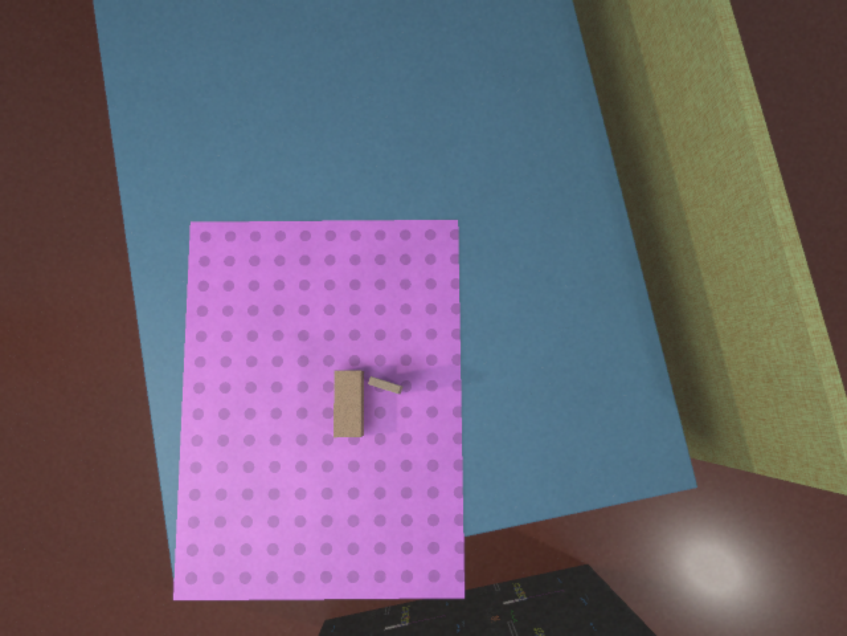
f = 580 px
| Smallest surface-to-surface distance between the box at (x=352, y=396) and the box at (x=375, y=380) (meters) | 0.011 |
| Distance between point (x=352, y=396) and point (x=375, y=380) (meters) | 0.052 |
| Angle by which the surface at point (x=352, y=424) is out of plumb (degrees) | 90 |
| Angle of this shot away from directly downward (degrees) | 7 |
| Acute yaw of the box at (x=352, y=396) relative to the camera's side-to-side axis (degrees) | 90 |
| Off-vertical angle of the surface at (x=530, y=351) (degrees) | 90 |
